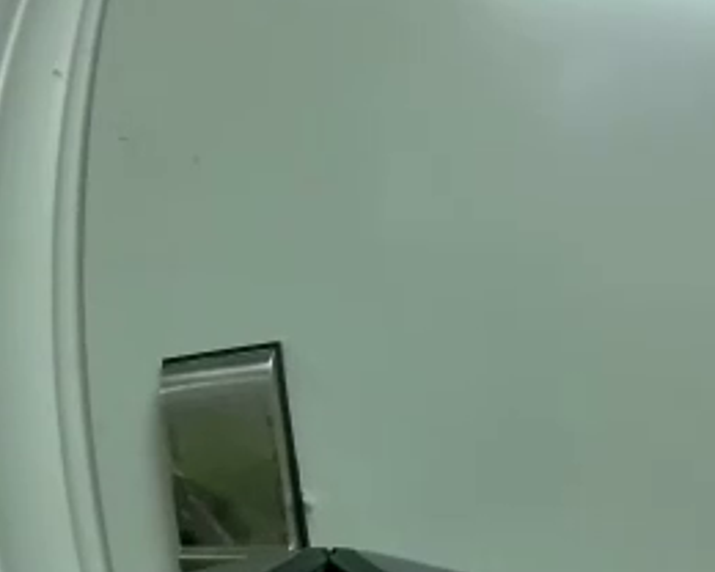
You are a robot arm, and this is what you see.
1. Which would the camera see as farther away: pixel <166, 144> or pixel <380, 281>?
Pixel <166, 144>.
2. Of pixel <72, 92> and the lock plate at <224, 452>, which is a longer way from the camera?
Pixel <72, 92>.
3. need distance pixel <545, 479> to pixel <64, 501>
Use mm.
274 millimeters.
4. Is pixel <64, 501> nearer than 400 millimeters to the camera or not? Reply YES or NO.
YES.
